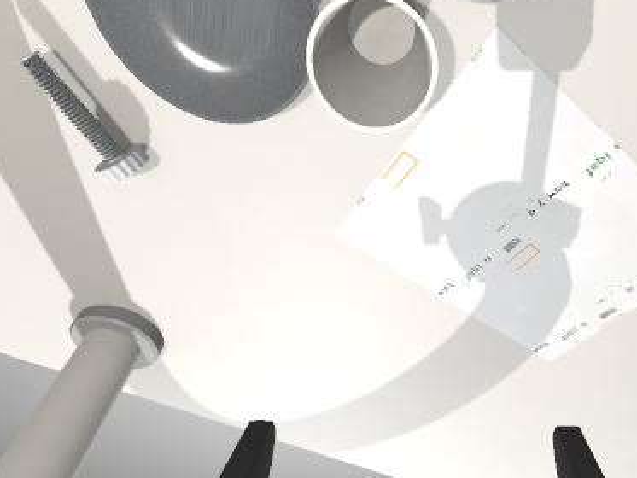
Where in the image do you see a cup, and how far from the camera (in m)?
(373, 58), 0.335 m

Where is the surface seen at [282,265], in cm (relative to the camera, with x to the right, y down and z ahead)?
(-3.0, 3.1, 46.7)

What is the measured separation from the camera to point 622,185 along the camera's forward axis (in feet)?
1.138

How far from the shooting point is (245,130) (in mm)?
391

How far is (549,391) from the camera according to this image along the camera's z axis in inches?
20.35

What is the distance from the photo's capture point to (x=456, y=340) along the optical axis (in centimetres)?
48.9

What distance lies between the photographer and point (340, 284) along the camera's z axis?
0.469 metres

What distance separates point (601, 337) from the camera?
1.467 feet

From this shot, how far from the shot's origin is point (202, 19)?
1.137ft

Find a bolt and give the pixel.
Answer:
[70, 104]

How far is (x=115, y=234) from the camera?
1.579ft
